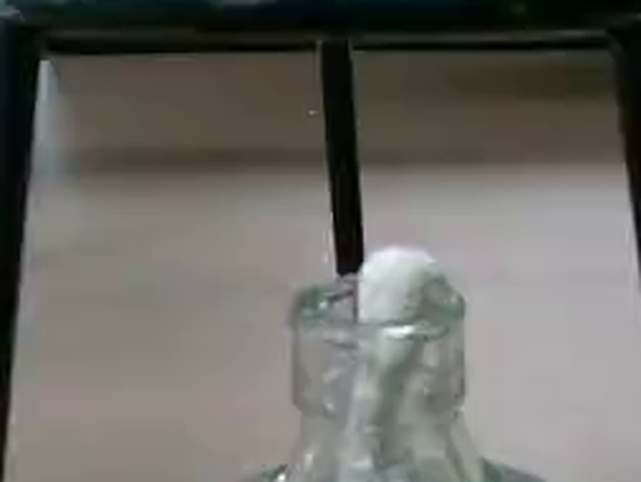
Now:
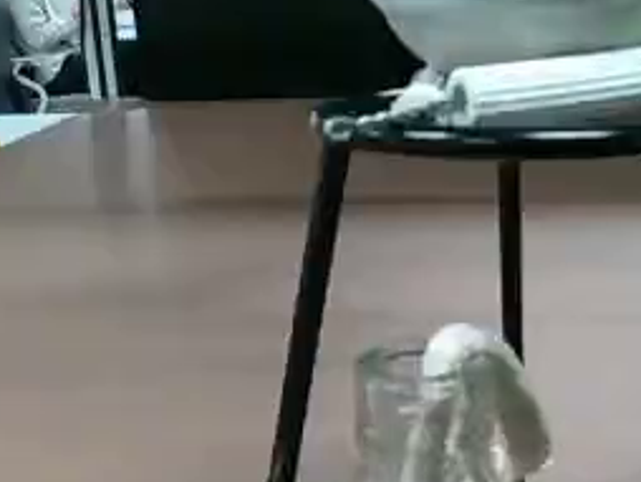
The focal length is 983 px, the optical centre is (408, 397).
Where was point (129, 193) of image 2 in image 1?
hidden
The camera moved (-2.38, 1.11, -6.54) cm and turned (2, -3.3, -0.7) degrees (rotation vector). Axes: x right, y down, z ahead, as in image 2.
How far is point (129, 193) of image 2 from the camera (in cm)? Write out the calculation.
In image 1: hidden, so can't triangulate
Depth by eye ≈ 78.8 cm
